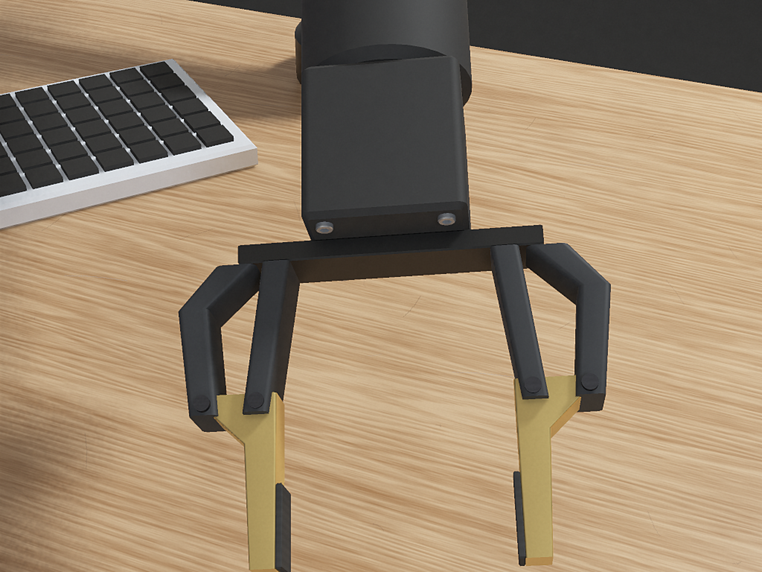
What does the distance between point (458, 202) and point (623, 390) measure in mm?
209

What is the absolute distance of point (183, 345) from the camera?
33.5 centimetres

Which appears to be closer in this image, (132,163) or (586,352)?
(586,352)

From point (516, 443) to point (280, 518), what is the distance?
182 millimetres

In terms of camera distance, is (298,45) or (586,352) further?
(298,45)

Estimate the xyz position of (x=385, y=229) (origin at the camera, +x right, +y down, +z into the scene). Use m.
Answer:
(0.001, -0.016, 0.337)

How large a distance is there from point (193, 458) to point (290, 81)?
34.2 cm

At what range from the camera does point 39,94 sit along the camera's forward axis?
699 millimetres

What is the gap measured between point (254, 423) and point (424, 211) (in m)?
0.074

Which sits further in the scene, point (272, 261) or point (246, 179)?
point (246, 179)

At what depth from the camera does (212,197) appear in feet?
2.087

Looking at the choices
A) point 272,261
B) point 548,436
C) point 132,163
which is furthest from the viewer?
point 132,163

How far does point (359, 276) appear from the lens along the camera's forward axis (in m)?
0.353

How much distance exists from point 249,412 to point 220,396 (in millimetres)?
10

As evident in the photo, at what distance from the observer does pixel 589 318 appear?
1.065 feet

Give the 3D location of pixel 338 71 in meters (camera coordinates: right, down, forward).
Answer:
(-0.012, -0.061, 0.345)

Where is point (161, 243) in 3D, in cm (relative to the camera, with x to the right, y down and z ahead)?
(-10.9, -2.1, 59.9)

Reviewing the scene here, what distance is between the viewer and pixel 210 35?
81.1 cm

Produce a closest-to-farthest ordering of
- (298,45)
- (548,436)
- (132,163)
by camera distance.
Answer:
(548,436) < (132,163) < (298,45)

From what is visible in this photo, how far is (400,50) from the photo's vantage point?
1.131 ft

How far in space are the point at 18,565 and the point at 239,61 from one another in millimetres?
429

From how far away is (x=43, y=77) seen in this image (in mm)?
757

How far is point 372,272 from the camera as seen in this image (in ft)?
1.148
